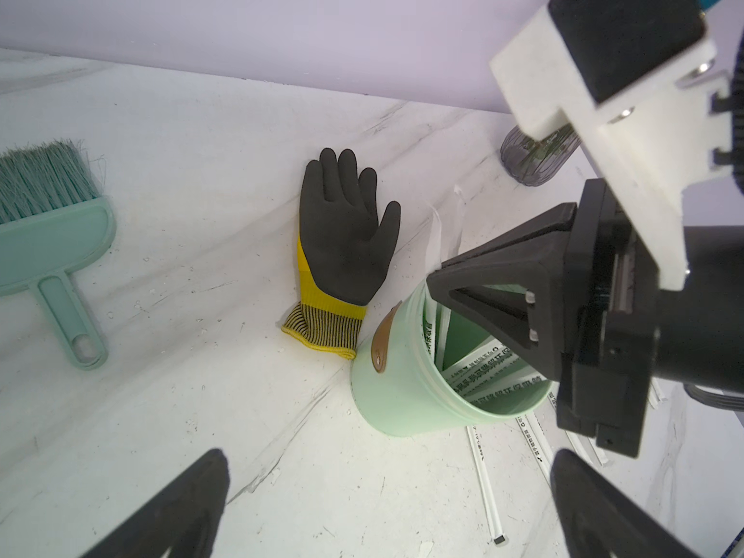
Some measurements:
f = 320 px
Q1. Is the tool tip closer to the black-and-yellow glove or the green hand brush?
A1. black-and-yellow glove

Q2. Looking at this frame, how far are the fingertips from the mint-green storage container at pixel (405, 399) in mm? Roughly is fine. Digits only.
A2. 138

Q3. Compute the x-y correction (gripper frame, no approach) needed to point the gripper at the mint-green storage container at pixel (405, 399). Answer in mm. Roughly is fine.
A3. right by 9 / down by 85

